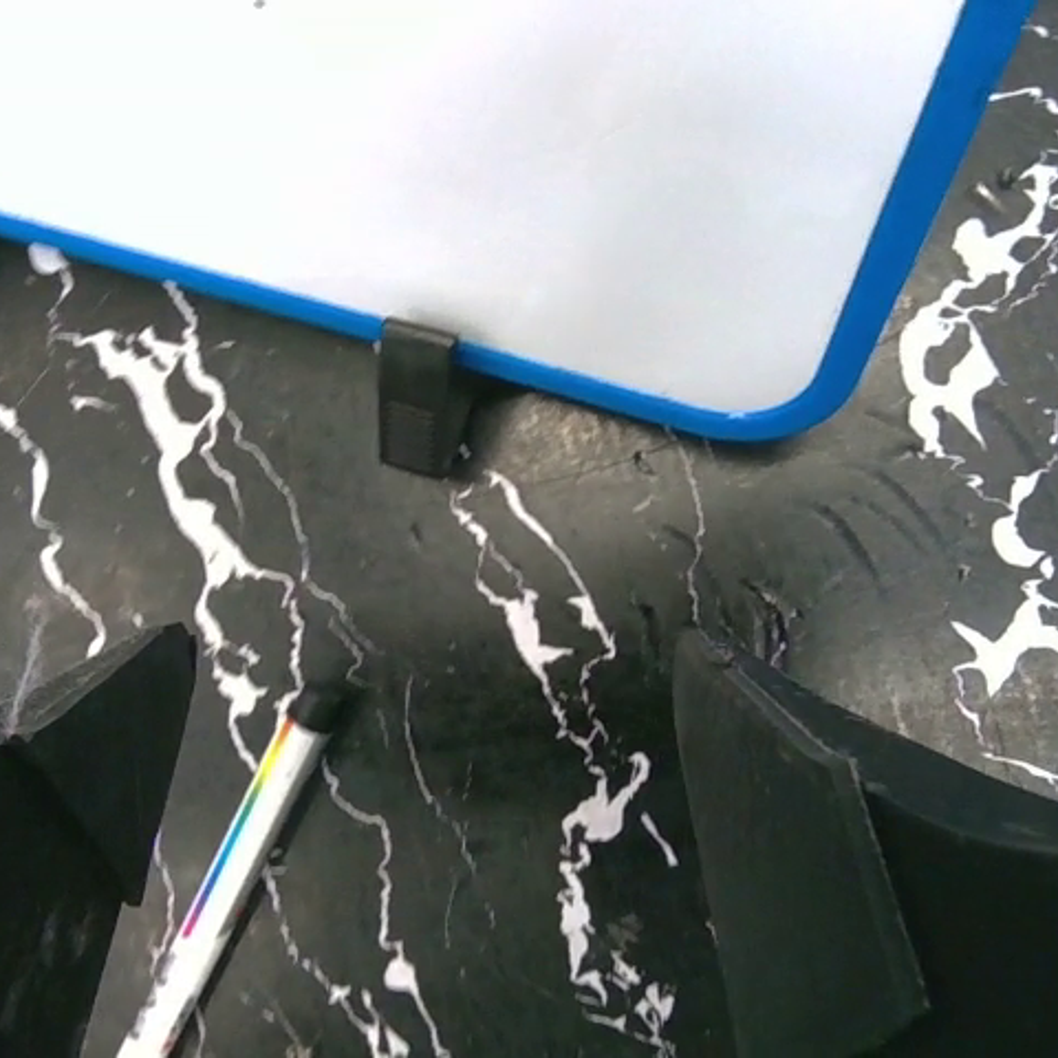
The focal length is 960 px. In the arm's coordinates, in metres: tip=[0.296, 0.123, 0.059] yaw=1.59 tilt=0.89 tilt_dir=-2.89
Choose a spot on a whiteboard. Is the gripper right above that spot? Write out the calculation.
Whiteboard: at (574, 177)
Where the gripper would land: (494, 622)
Offset right in the picture ~ 0.026 m
Offset up in the picture ~ 0.066 m
Picture right, in the arm's axes = (cos(yaw), sin(yaw)) = (cos(1.59), sin(1.59)) = (-0.019, 1.000)
Picture up, in the arm's axes = (-sin(yaw), cos(yaw)) = (-1.000, -0.019)
Move = offset right * picture right + offset up * picture up = 0.026 * (-0.019, 1.000) + 0.066 * (-1.000, -0.019) = (-0.066, 0.025) m
New position = tip + move = (0.296, 0.123) + (-0.066, 0.025) = (0.230, 0.148) m
Length of the move = sqrt((-0.066)**2 + 0.025**2) = 0.071 m
Lined up (within 0.02 m)? 0.071 >= 0.02, so no
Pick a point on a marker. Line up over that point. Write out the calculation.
Marker: at (314, 710)
Where the gripper would land: (494, 622)
Offset right in the picture ~ -0.036 m
Offset up in the picture ~ -0.018 m
Picture right, in the arm's axes = (cos(yaw), sin(yaw)) = (cos(1.59), sin(1.59)) = (-0.019, 1.000)
Picture up, in the arm's axes = (-sin(yaw), cos(yaw)) = (-1.000, -0.019)
Move = offset right * picture right + offset up * picture up = -0.036 * (-0.019, 1.000) + (-0.018) * (-1.000, -0.019) = (0.019, -0.036) m
New position = tip + move = (0.296, 0.123) + (0.019, -0.036) = (0.315, 0.087) m
Length of the move = sqrt(0.019**2 + (-0.036)**2) = 0.041 m
Lined up before moving (within 0.02 m)? 0.041 >= 0.02, so no
